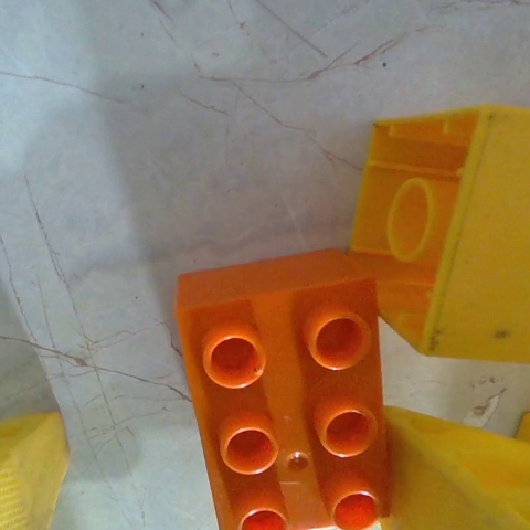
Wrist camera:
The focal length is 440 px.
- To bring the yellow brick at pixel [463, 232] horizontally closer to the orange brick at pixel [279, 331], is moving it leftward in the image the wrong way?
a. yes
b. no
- b. no
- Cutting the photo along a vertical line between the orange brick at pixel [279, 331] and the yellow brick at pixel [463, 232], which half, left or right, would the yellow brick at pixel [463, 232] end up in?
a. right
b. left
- a. right
